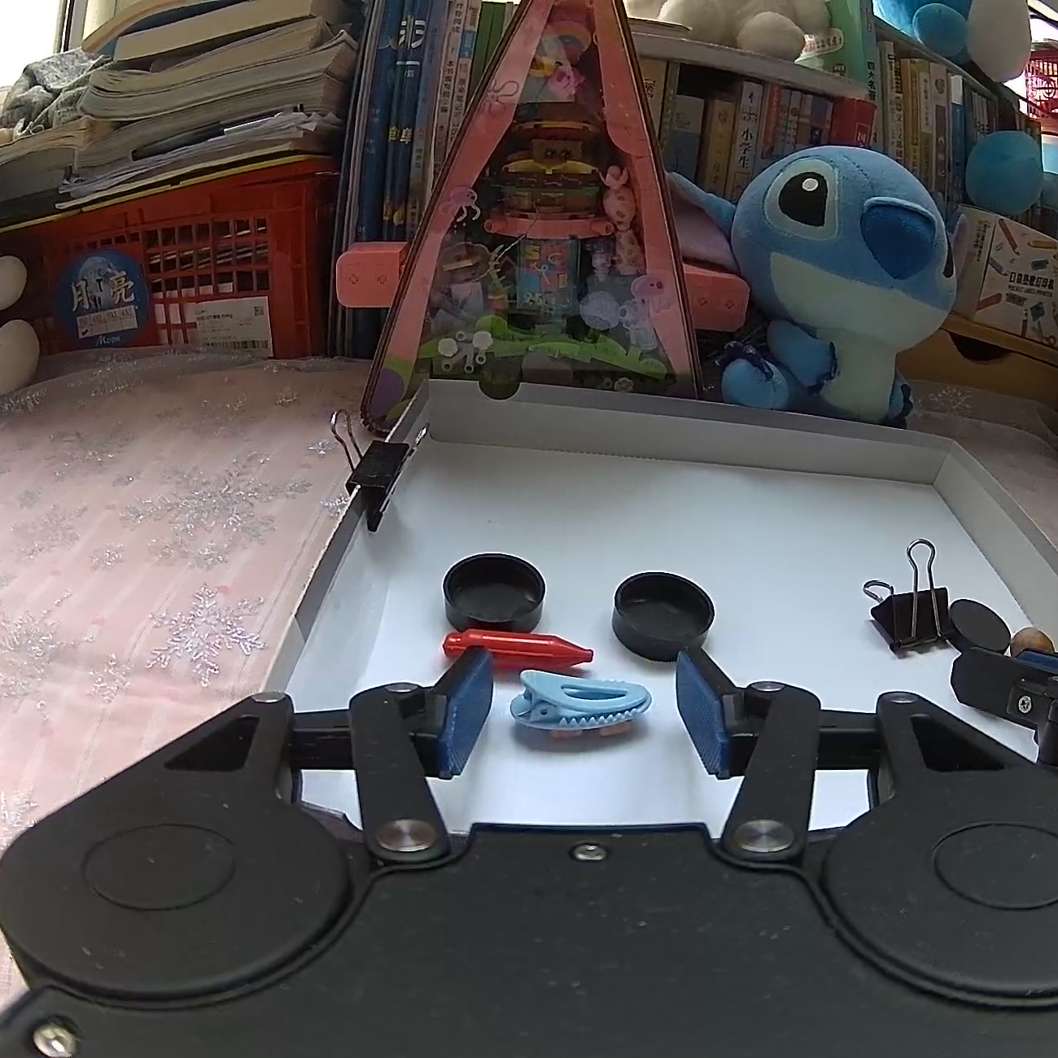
Question: For reaching the light blue hair clip, does the red crate at pixel (160,269) go up or down in the picture?
Answer: down

Question: Across the image, toward the red crate at pixel (160,269), which way does the pink triangular toy box at pixel (535,243) need to go? Left or right?
Answer: left

Question: If the robot picked up the red crate at pixel (160,269), would it need to carry it left or right to reach the white tray at pixel (674,424)?
Answer: right

